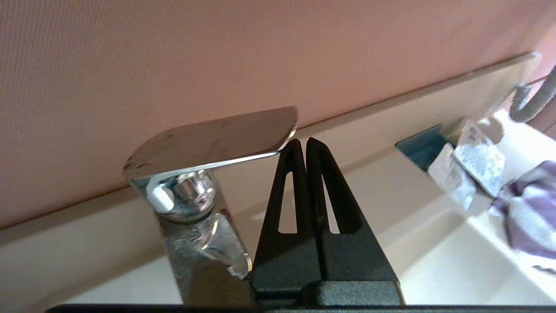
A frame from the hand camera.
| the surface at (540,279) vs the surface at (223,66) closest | the surface at (223,66) |
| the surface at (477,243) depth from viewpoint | 33cm |
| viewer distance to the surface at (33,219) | 21cm |
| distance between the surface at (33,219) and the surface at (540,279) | 48cm |
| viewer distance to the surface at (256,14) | 19cm |
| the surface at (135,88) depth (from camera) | 18cm |
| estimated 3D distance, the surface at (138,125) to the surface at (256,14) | 11cm |
